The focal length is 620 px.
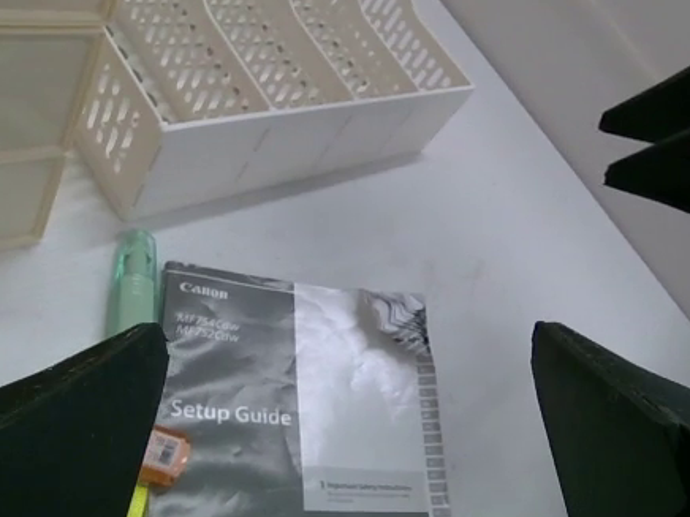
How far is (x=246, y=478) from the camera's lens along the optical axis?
349 millimetres

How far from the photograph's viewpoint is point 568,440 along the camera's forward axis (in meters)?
0.116

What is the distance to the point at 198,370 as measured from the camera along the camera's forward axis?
1.217ft

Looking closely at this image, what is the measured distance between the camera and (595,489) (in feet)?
0.337

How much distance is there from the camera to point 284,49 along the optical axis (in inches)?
23.20

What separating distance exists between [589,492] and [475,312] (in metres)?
0.427

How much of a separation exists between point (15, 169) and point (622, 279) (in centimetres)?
61.7

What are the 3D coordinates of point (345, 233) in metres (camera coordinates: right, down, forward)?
(0.001, -0.020, 0.498)

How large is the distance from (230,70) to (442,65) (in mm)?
191

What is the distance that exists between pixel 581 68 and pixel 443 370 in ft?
1.541

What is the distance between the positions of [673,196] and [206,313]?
27.6 cm

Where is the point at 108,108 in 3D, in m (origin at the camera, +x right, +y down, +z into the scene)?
(-0.142, -0.090, 0.378)

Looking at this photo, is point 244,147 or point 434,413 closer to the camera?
point 244,147

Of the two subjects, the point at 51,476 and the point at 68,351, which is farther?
the point at 68,351

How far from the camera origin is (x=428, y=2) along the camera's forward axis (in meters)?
0.820

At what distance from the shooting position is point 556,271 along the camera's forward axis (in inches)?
24.68

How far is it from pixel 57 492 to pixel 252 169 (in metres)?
0.361

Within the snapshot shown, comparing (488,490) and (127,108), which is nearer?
(127,108)

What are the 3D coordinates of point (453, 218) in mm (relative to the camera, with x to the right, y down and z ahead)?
(103, -37, 584)

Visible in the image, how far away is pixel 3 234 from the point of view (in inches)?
13.55

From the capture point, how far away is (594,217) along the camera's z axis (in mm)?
733

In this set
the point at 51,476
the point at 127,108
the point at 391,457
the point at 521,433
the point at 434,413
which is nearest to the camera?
the point at 51,476

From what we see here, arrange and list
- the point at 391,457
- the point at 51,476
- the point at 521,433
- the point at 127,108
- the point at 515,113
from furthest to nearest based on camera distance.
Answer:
the point at 515,113, the point at 521,433, the point at 391,457, the point at 127,108, the point at 51,476
